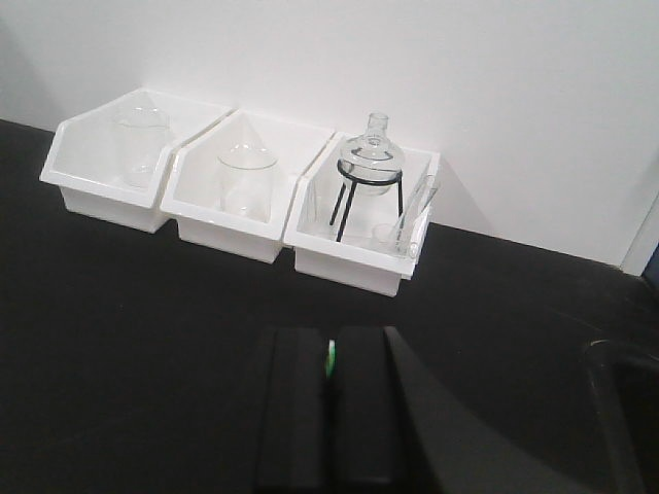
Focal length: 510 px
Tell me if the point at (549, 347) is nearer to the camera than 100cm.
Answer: Yes.
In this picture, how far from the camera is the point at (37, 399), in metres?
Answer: Roughly 0.438m.
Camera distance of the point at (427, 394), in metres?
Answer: Roughly 0.091m.
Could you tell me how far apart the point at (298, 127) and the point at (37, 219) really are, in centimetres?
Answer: Roughly 37.4cm.
